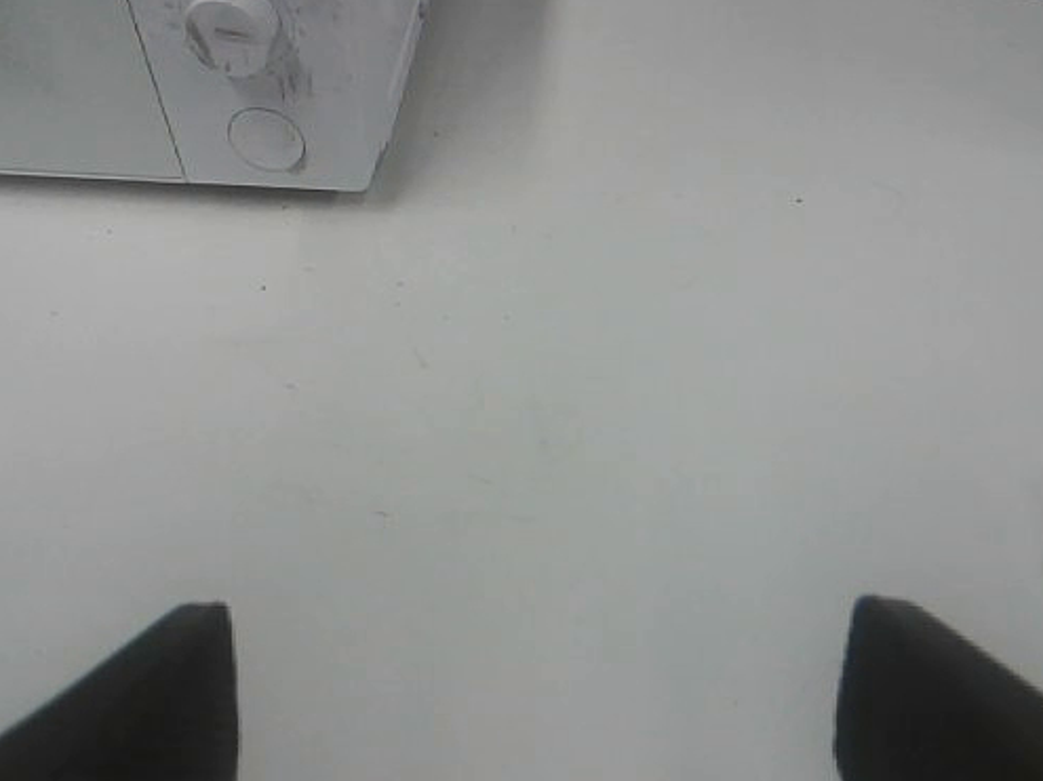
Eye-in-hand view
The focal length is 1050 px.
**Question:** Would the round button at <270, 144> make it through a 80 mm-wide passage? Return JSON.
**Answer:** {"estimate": true}

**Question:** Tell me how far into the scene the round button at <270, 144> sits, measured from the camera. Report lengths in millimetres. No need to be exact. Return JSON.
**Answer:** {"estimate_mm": 505}

